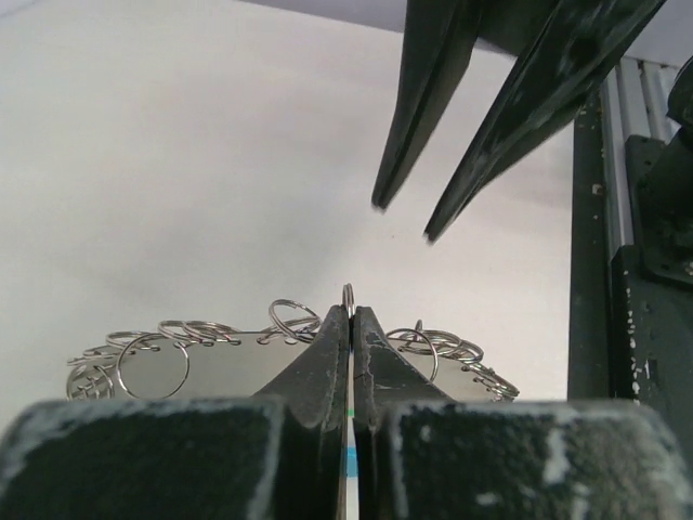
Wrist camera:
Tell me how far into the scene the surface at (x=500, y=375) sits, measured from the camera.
The distance from the camera to the surface at (x=500, y=375) is 294 mm.
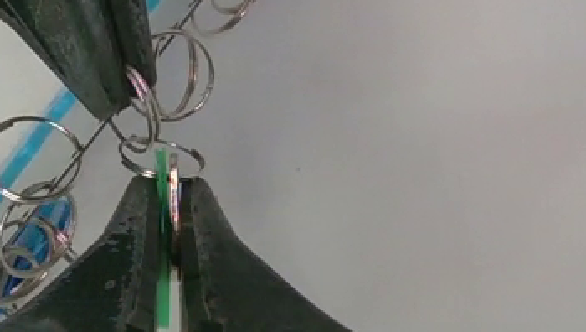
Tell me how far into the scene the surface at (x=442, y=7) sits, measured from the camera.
The distance from the camera to the surface at (x=442, y=7) is 409 mm.
